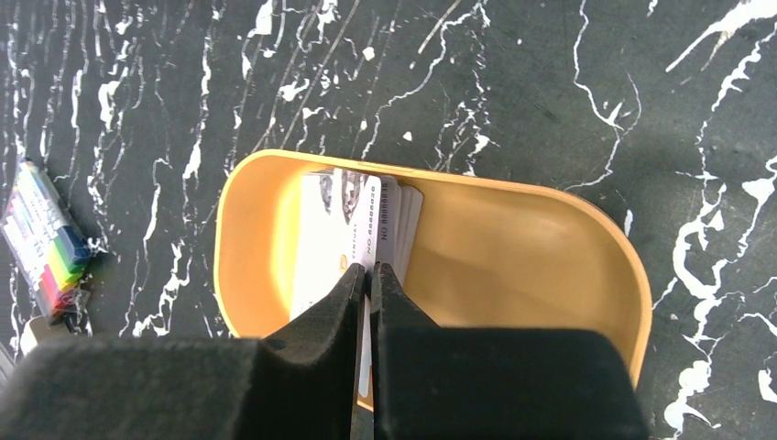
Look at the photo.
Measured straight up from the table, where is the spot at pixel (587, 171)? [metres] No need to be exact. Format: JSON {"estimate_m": 0.00}
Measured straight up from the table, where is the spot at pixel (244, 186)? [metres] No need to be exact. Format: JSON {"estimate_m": 0.04}
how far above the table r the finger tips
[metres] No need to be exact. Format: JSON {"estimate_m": 0.05}
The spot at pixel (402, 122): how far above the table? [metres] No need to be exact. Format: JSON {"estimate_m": 0.00}
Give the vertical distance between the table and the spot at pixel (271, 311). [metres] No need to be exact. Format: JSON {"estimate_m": 0.02}
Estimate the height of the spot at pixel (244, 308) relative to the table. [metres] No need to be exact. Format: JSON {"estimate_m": 0.03}
